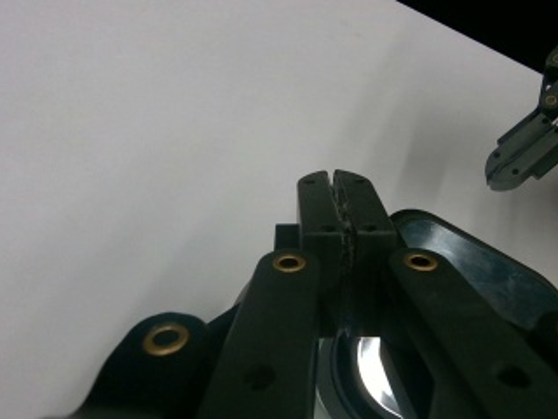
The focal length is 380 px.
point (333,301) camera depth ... 84 millimetres.
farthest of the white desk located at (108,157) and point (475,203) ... Point (475,203).
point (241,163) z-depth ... 237 millimetres.
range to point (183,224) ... 205 millimetres.
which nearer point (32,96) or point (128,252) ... Point (128,252).
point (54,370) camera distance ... 155 millimetres.
